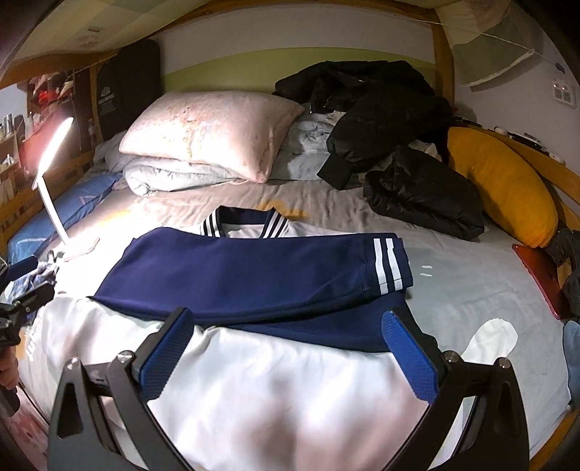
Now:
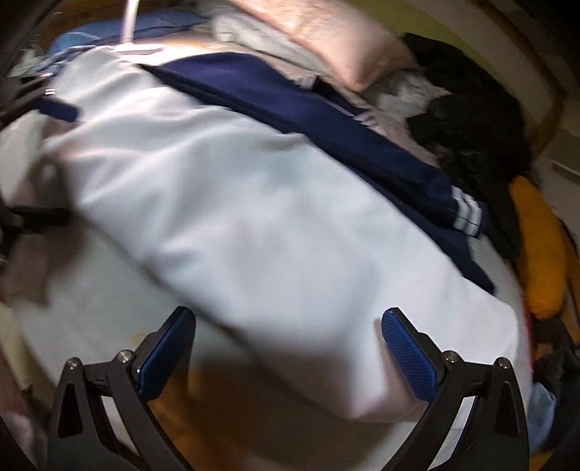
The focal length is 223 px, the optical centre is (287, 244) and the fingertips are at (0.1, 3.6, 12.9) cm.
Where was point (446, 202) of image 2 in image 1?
[357, 286]
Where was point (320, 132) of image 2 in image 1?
[236, 303]
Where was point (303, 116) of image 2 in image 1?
[219, 281]
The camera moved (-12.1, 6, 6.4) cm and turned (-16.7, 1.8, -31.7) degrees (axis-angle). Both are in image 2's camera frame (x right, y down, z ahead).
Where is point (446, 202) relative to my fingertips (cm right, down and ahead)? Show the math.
Match in image 1: (357, 286)
Lens distortion: too large to triangulate
Estimated depth ≈ 20.6 cm
Right of the camera ≈ 18.4 cm
Down from the camera ≈ -4.9 cm
Offset = (right, down, depth) - fingertips = (18.4, -4.9, 20.6) - (0.1, 3.6, 12.9) = (18.3, -8.5, 7.7) cm
Between the fingers? no
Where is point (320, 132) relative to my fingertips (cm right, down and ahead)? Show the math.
Match in image 1: (236, 303)
Lens distortion: noticeable, but triangulation still works here
Without the rotation = (236, 303) rotated by (16.7, -1.8, 31.7) degrees = (224, 203)
Parallax in x = 224 - 320 = -96 px
Pixels from centre = 224 - 287 = -63 px
Depth = (focal length × move right - pixels from centre × move ahead) / parallax = (223 × (-12.1) - (-63) × 6.4) / (-96) = (-2698.3 - (-403.2)) / (-96) = -2295.1 / (-96) = 23.9 cm
Right of the camera ≈ 3.9 cm
Down from the camera ≈ -13.3 cm
Offset = (right, down, depth) - fingertips = (3.9, -13.3, 23.9) - (0.1, 3.6, 12.9) = (3.8, -16.9, 11.0) cm
Between the fingers? no
